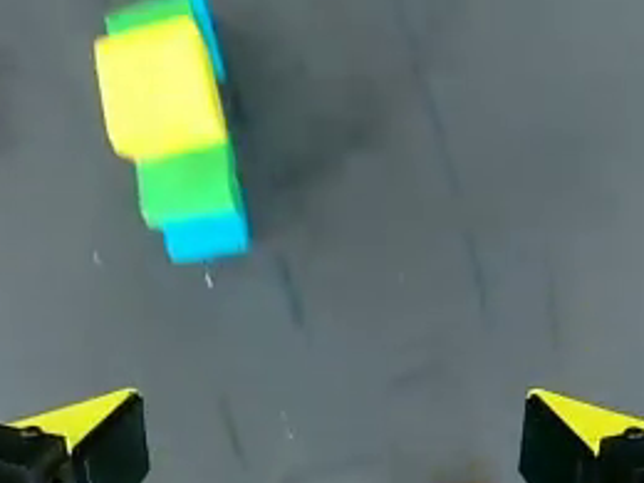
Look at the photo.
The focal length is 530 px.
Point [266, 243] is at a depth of 22.6 cm.
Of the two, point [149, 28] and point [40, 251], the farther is point [40, 251].
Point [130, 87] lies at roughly 13.2 cm from the camera.
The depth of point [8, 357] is 21.8 cm.
